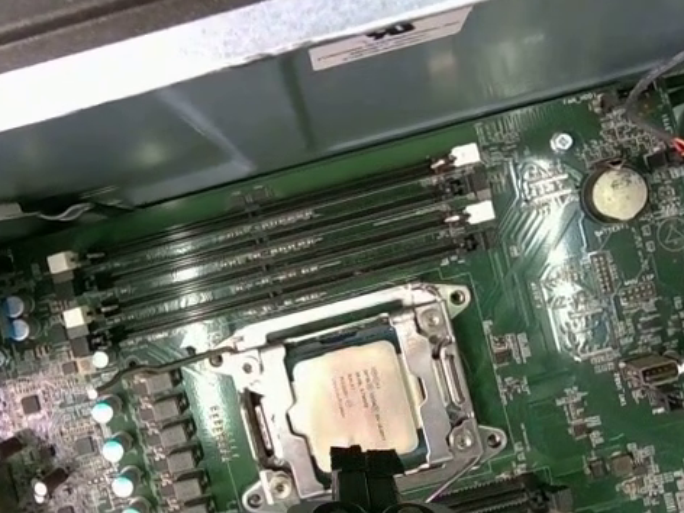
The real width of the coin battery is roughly two centimetres.
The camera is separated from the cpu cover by twenty-one centimetres.
